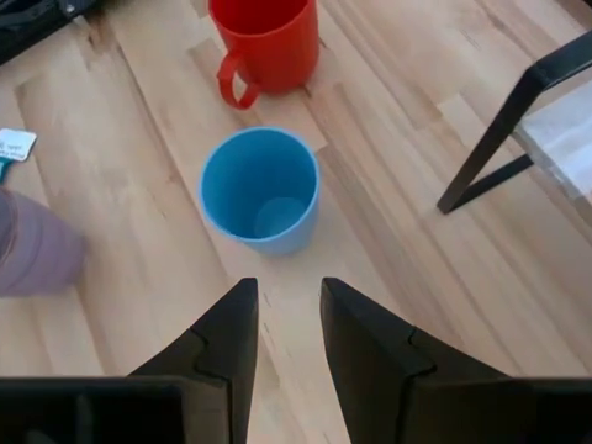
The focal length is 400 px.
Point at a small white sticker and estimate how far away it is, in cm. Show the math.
Location: (11, 142)
Opposite edges: (8, 158), (15, 129)
Size in the image = sqrt((15 - 8)^2 + (158 - 129)^2) = 30 px
True size ≈ 3.4 cm
Depth = focal length * true size / size in the image = 400 * 3.4 / 30 = 45.3 cm
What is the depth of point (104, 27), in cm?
46.4
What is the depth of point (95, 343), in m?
0.361
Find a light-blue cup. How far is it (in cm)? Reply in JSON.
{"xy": [262, 174], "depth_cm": 31.7}
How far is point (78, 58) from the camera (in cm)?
45.9
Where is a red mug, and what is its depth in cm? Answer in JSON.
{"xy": [283, 30], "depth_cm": 30.3}
